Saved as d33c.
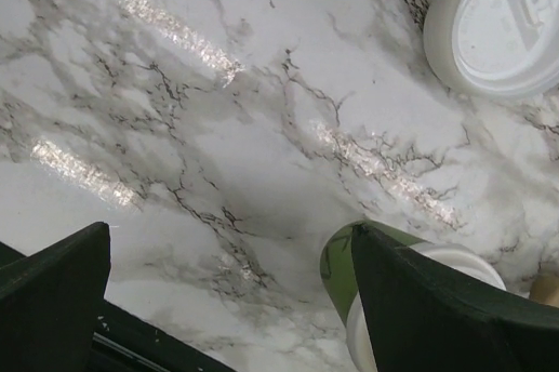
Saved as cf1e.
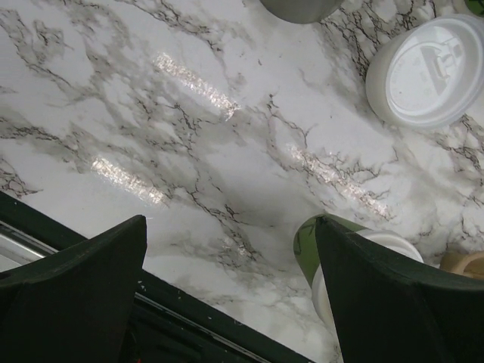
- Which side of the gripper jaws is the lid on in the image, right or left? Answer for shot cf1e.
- Right.
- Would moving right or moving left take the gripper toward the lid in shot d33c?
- Right.
